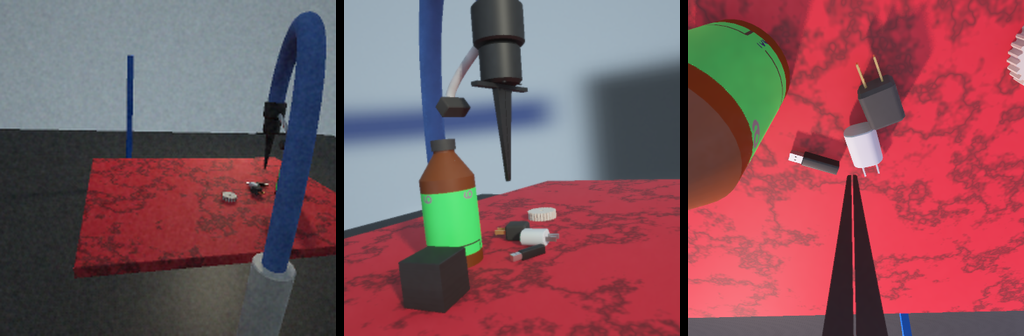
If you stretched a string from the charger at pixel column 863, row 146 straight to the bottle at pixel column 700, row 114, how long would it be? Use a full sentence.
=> The straight-line distance between the charger at pixel column 863, row 146 and the bottle at pixel column 700, row 114 is 0.13 metres.
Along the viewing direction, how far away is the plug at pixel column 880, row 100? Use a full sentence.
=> Judging by eye, the plug at pixel column 880, row 100 is 0.18 metres from the camera.
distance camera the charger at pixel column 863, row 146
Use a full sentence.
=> The depth of the charger at pixel column 863, row 146 is 0.20 metres.
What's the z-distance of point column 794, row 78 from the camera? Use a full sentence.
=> In this image, the depth of point column 794, row 78 is roughly 0.19 metres.
